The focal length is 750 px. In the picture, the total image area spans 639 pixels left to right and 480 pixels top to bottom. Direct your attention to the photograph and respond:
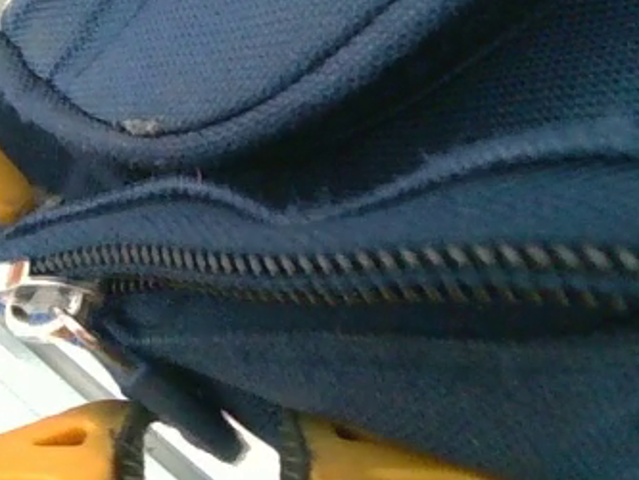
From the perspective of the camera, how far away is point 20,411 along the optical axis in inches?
11.85

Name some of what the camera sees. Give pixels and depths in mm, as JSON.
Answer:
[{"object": "metal zip slider", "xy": [43, 306], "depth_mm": 94}]

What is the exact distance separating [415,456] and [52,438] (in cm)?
3.7

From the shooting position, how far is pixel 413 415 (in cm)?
7.6

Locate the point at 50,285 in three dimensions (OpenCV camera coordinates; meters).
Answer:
(-0.034, 0.006, 0.092)

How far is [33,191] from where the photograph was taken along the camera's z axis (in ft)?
0.364

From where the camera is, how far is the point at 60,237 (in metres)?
0.089

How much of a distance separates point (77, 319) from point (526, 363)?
5.5 cm

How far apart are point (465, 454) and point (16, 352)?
254mm

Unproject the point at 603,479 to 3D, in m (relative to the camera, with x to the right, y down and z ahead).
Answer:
(0.024, 0.020, 0.071)

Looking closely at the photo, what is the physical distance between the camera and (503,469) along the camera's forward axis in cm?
7.4

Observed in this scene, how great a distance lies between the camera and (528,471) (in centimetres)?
7.3

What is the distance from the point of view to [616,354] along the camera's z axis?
67 millimetres

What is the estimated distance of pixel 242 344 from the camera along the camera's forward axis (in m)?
0.083
